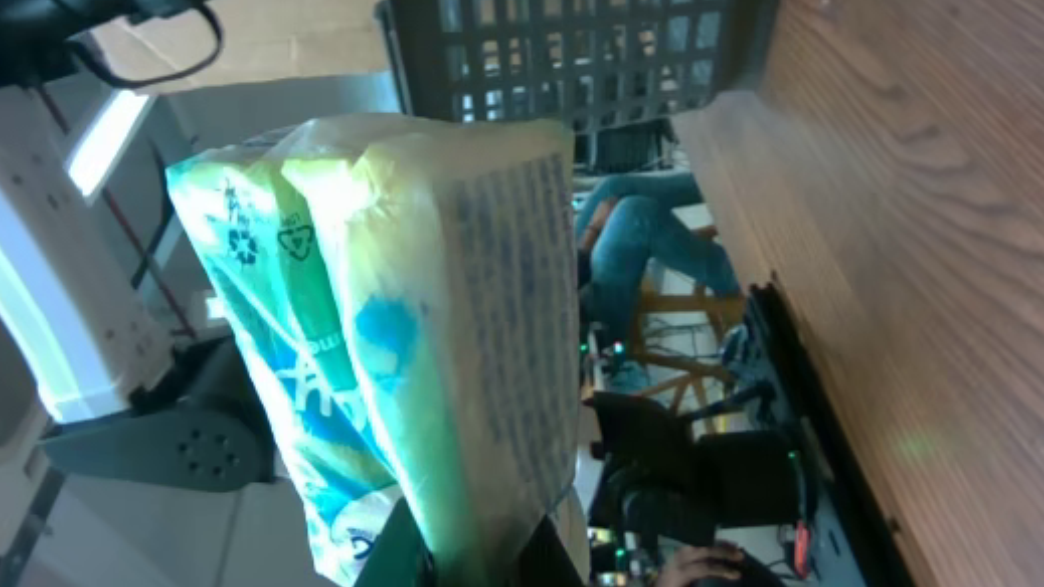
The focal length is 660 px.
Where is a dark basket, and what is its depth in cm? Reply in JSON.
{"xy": [588, 29], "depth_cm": 45.6}
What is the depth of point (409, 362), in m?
0.07
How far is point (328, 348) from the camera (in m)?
0.08
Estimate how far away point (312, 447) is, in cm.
9.4
